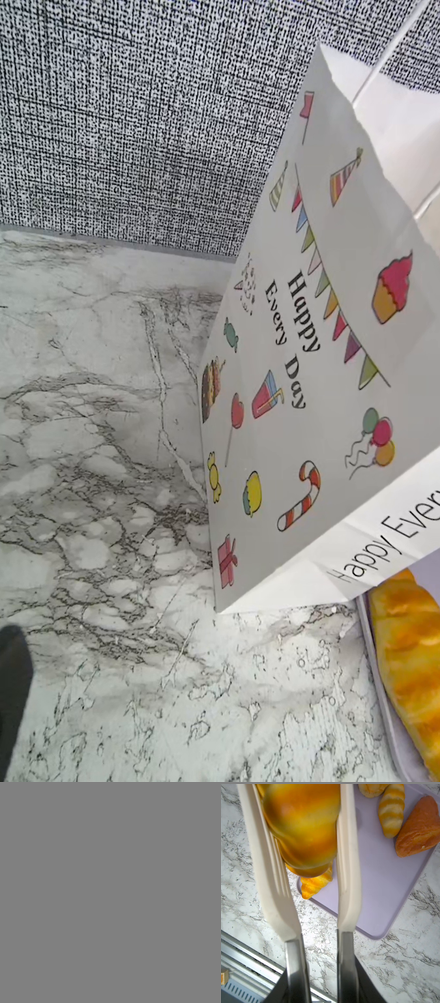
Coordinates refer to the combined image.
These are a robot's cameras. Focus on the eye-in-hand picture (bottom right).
**What does the dark orange pastry seen at (419, 827) measure across in mm? Number only.**
95

**Between the lilac tray seen at (383, 890) and the striped roll seen at (390, 810), how far is it in mm? Number only.**
178

**The dark orange pastry seen at (419, 827) — depth in mm? Number only.**
278

